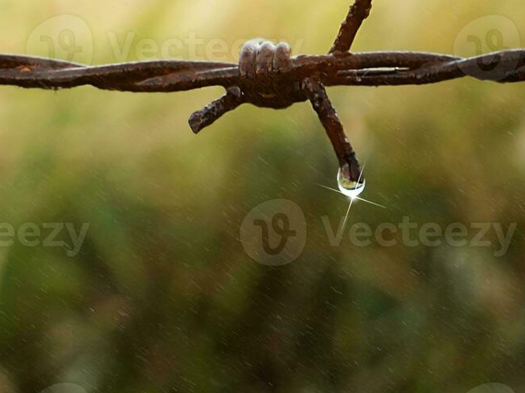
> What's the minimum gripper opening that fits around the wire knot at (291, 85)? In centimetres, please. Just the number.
2.5
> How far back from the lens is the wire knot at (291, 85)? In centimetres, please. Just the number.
17.0
